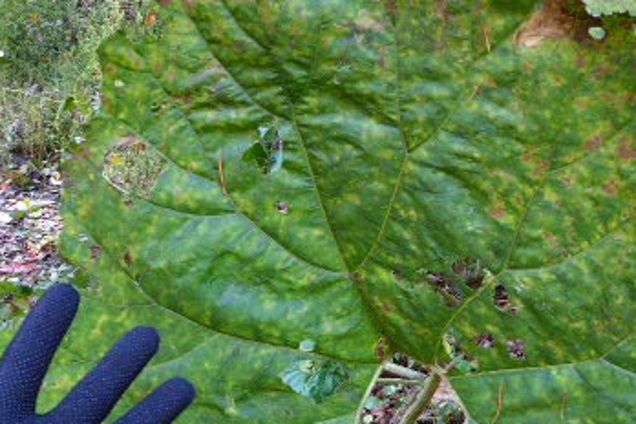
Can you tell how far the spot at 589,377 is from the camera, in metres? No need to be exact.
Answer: ~0.47m
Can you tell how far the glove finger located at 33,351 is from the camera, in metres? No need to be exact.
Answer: ~0.48m
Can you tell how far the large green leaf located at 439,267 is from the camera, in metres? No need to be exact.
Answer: ~0.49m
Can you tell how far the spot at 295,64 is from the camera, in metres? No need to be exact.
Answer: ~0.48m
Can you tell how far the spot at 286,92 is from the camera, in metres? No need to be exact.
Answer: ~0.49m
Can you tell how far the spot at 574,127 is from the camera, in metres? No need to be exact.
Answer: ~0.44m
